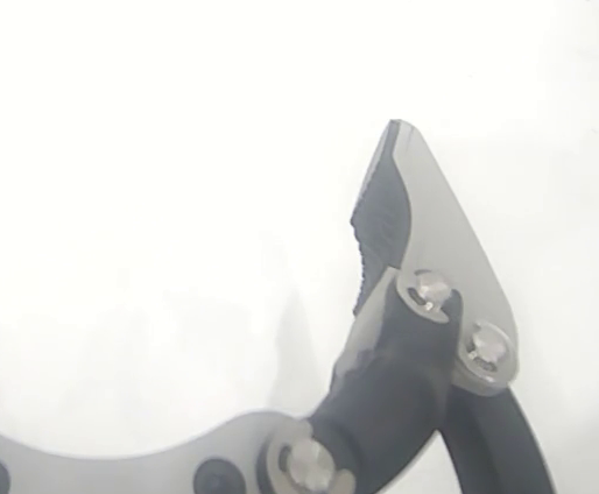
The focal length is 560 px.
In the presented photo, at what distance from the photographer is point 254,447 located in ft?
0.238

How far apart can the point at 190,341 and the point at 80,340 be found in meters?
0.039

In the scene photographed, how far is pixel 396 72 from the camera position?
0.265 m

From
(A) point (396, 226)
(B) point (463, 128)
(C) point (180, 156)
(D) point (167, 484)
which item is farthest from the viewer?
(B) point (463, 128)

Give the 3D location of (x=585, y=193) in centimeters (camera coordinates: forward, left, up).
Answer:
(25.3, -10.7, 2.2)

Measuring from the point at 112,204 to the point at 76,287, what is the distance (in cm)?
3.7

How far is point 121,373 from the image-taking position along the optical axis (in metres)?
0.201

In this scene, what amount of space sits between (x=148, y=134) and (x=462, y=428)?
177mm

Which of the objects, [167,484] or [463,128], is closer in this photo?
[167,484]

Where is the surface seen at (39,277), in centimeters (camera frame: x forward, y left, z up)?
(20.8, 9.7, -1.5)

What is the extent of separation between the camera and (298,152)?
0.801 ft

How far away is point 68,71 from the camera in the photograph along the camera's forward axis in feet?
0.797

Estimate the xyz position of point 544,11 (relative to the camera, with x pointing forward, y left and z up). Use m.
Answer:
(0.289, -0.117, 0.111)

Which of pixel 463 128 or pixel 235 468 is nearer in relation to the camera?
pixel 235 468

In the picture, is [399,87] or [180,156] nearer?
[180,156]

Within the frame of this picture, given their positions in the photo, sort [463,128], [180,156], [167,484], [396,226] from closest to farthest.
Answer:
[167,484], [396,226], [180,156], [463,128]

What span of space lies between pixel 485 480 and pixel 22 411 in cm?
15.4

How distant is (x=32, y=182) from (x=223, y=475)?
0.614ft

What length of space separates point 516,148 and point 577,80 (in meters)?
0.049

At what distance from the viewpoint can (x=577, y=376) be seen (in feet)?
0.743

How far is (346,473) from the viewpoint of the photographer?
0.250 feet

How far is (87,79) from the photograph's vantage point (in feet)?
0.795

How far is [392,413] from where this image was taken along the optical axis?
0.086 m
